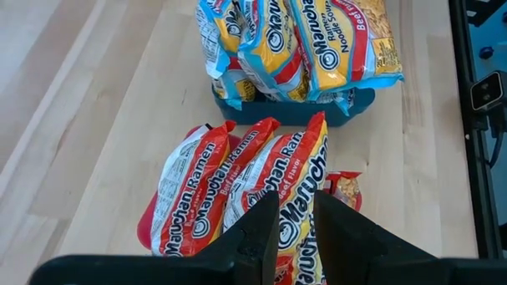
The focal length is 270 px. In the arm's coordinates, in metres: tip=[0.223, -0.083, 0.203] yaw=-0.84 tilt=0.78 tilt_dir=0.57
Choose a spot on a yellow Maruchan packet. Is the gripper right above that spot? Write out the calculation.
Yellow Maruchan packet: pixel (344, 32)
Where the gripper would land: (249, 247)
Gap right in the picture ≈ 0.082 m
Gap up in the picture ≈ 0.203 m
Picture right, in the arm's axes = (cos(yaw), sin(yaw)) = (cos(-0.84), sin(-0.84)) = (0.667, -0.745)
Picture up, in the arm's axes = (-sin(yaw), cos(yaw)) = (0.745, 0.667)
Move = gap right × picture right + gap up × picture up = 0.082 × (0.667, -0.745) + 0.203 × (0.745, 0.667) = (0.206, 0.074) m
Goal = tip + move = (0.223, -0.083) + (0.206, 0.074) = (0.429, -0.009) m
Length of the move = √(0.206² + 0.074²) = 0.219 m
Lined up (within 0.02 m)? 0.219 ≥ 0.02, so no
